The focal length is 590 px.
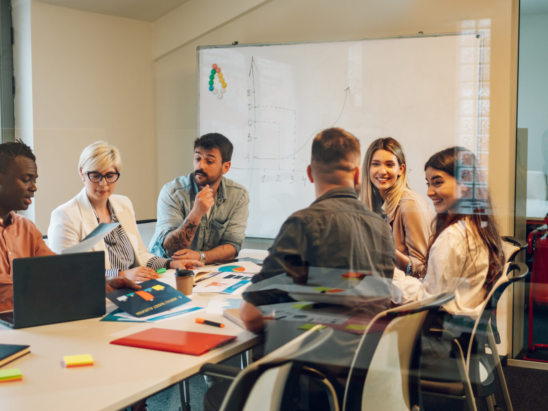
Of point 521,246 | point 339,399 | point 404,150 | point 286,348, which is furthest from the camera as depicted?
point 521,246

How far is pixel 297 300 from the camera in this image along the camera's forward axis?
6.96 ft

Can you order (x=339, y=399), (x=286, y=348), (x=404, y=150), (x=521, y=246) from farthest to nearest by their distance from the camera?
(x=521, y=246), (x=404, y=150), (x=339, y=399), (x=286, y=348)

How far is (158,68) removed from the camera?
2781mm

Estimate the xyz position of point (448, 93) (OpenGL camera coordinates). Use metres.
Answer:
(0.73, 0.47, -2.55)

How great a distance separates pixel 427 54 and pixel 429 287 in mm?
972

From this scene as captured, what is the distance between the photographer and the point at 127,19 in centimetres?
275

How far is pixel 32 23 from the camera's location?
2.65 meters

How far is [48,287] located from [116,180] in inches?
31.8

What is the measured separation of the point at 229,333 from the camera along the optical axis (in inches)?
75.2

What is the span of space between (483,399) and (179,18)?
2.20 m

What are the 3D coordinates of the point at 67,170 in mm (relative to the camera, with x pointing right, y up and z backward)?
(-929, 158, -2631)

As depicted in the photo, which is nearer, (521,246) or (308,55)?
(308,55)

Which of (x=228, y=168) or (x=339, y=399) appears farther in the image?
(x=228, y=168)

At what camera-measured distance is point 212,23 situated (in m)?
2.68

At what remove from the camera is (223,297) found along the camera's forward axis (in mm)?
2332

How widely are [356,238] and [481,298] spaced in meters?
0.75

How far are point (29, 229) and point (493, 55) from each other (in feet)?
7.20

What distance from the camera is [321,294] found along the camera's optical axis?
2.13 metres

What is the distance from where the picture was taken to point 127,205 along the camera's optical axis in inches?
105

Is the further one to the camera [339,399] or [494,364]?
[494,364]

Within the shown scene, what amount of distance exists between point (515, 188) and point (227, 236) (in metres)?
1.61

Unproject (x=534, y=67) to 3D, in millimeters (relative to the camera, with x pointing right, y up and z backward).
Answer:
(1284, 684, -3019)
